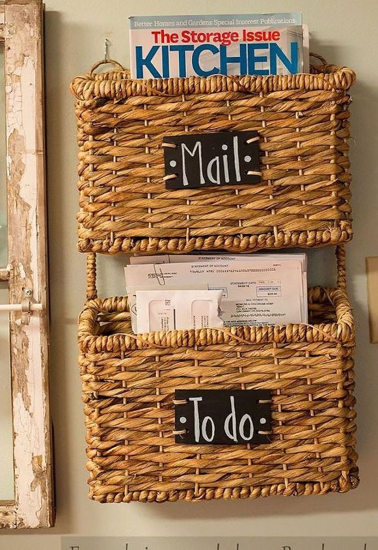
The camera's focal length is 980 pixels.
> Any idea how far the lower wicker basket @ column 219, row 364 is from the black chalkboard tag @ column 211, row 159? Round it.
24 centimetres
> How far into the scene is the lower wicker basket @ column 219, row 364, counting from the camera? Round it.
116 centimetres
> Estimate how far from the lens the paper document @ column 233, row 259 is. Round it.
122 centimetres
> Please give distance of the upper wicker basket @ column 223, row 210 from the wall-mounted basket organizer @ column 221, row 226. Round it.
2 centimetres
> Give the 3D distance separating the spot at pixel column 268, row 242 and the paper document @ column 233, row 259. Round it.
7 centimetres
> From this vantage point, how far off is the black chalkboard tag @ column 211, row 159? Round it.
117 centimetres
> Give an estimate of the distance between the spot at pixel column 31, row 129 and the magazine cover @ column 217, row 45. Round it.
26 centimetres
